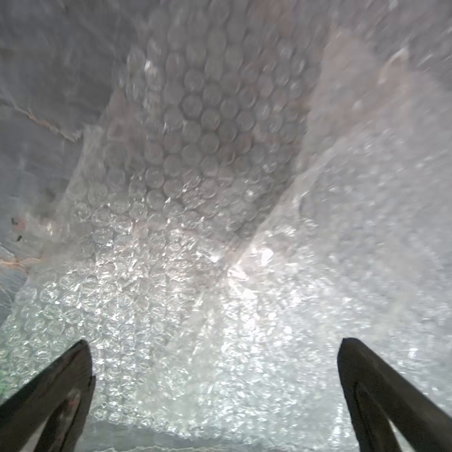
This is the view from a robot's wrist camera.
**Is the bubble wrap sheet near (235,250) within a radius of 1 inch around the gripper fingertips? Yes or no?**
No.

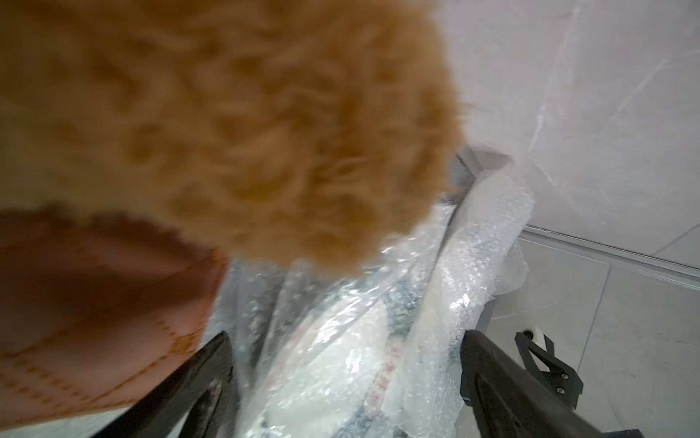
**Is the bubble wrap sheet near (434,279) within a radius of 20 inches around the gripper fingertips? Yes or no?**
Yes.

